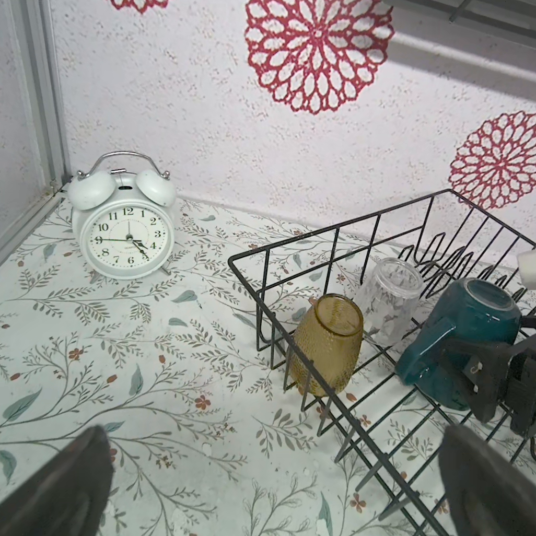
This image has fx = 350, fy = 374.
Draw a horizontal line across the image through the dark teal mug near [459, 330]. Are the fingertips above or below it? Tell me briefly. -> In the image, the fingertips are below the dark teal mug near [459, 330].
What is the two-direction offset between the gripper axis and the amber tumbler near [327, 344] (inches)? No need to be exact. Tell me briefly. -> Go 1 inch to the right and 5 inches down.
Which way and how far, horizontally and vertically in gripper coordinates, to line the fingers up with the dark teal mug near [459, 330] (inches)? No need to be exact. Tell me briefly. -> Go 6 inches to the right and 5 inches down.
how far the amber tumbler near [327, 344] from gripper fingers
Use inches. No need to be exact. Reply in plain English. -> Distance from the fingertips to the amber tumbler near [327, 344]: 9 inches.
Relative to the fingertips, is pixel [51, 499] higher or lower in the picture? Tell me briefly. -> Pixel [51, 499] is lower in the picture.
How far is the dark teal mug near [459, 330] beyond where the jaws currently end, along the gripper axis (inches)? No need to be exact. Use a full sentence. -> The forward offset of the dark teal mug near [459, 330] from the gripper's fingertips along the gripper's pointing direction is 8 inches.
